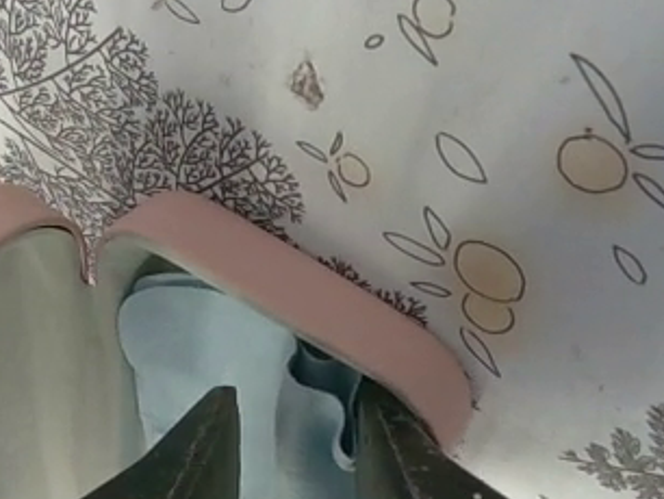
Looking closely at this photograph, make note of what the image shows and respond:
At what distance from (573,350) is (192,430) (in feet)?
0.180

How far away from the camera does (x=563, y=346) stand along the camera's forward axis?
0.122 meters

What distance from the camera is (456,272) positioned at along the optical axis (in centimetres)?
12.6

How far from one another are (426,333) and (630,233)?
0.128 ft

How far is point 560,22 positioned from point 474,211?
0.097ft

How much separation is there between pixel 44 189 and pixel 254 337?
63 mm

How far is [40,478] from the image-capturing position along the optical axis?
0.177 meters

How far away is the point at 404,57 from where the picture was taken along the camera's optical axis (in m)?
0.111

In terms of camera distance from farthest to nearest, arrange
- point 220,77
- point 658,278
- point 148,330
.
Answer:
1. point 148,330
2. point 220,77
3. point 658,278

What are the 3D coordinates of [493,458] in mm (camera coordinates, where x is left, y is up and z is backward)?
(-27, -36, -144)

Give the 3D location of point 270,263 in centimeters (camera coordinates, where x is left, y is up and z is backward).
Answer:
(1.0, -0.2, -13.8)

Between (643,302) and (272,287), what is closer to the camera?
(643,302)

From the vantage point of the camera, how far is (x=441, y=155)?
0.381ft

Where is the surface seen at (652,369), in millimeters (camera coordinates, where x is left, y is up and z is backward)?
(-43, -16, -116)

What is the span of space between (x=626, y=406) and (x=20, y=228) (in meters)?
0.096

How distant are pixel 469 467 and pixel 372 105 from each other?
6.8cm

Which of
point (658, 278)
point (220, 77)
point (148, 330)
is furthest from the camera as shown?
point (148, 330)

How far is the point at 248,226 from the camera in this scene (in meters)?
0.142

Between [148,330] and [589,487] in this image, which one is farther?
[148,330]

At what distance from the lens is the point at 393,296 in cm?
13.6

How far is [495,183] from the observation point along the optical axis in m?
0.114

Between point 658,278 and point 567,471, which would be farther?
point 567,471

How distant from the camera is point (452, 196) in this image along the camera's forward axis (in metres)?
0.119
